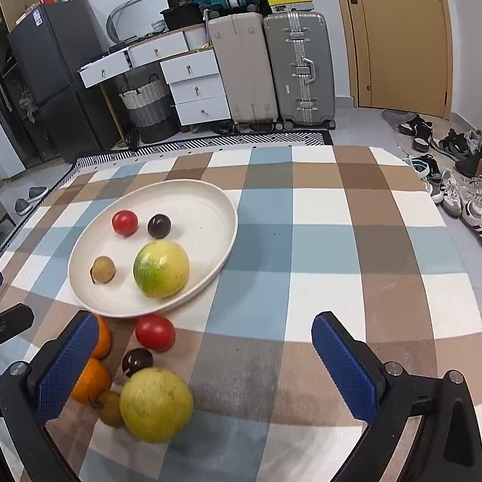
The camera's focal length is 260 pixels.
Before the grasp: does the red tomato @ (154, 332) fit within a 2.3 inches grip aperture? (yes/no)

Yes.

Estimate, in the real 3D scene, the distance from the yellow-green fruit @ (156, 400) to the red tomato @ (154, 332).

Close to 2.5 inches.

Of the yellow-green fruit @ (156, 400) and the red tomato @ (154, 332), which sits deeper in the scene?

The red tomato is deeper.

